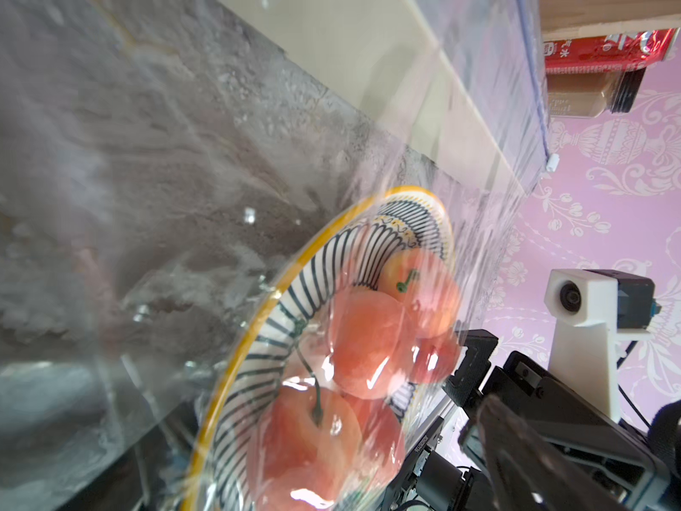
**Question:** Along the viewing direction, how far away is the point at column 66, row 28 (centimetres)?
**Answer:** about 6.3 centimetres

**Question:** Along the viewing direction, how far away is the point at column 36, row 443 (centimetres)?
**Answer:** about 8.0 centimetres

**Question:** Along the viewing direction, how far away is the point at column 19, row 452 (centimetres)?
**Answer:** about 7.8 centimetres

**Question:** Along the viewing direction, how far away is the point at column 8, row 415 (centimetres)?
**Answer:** about 7.4 centimetres

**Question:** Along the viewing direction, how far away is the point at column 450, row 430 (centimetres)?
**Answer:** about 62.6 centimetres

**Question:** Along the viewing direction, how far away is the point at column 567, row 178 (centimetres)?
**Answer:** about 59.4 centimetres

